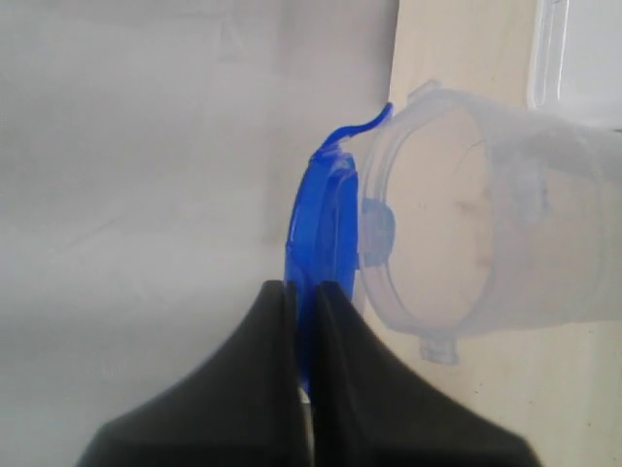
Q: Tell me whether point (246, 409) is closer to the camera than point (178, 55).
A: Yes
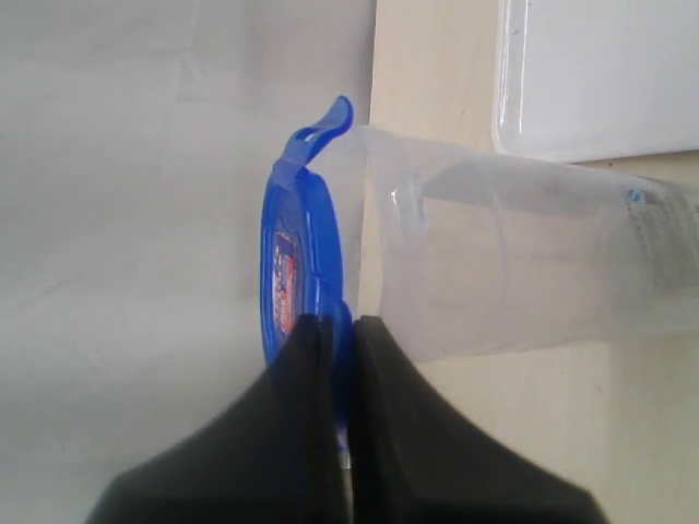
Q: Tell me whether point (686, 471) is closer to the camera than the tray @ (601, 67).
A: Yes
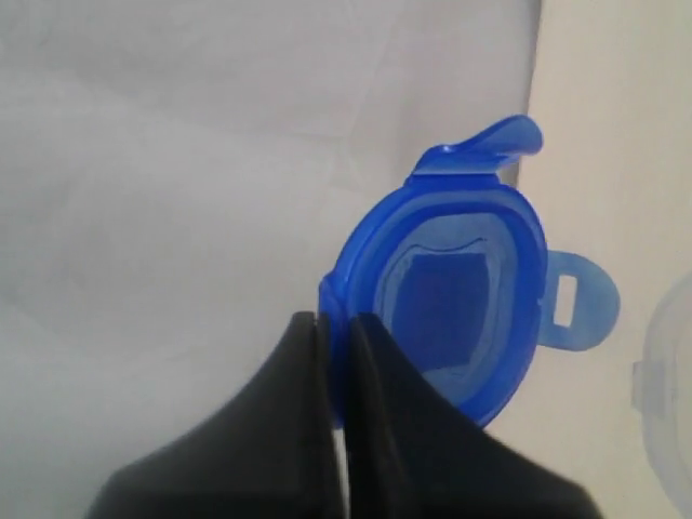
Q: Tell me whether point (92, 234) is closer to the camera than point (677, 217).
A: No
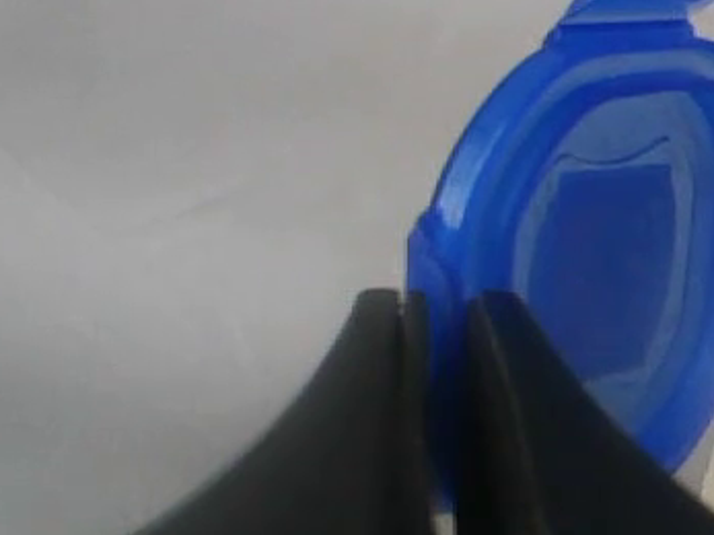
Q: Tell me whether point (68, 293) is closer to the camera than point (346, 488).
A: No
